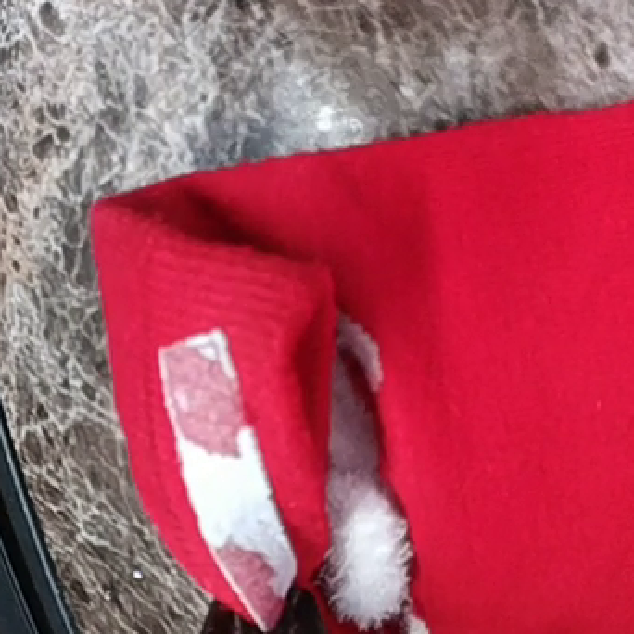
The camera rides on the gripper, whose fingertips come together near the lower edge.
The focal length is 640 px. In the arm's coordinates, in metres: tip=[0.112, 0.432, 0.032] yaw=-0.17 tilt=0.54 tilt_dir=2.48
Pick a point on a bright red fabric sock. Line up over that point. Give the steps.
Bright red fabric sock: pixel (612, 301)
Going straight down, the gripper lands at: (329, 542)
Error right in the picture ≈ 0.035 m
Error up in the picture ≈ 0.044 m
Picture right, in the arm's axes = (cos(yaw), sin(yaw)) = (cos(-0.17), sin(-0.17)) = (0.986, -0.169)
Picture up, in the arm's axes = (-sin(yaw), cos(yaw)) = (0.169, 0.986)
Move = error right × picture right + error up × picture up = 0.035 × (0.986, -0.169) + 0.044 × (0.169, 0.986) = (0.042, 0.037) m
Target = tip + move = (0.112, 0.432) + (0.042, 0.037) = (0.154, 0.469) m
Distance to move = √(0.042² + 0.037²) = 0.056 m
Lined up before moving (within 0.02 m)? 0.056 ≥ 0.02, so no
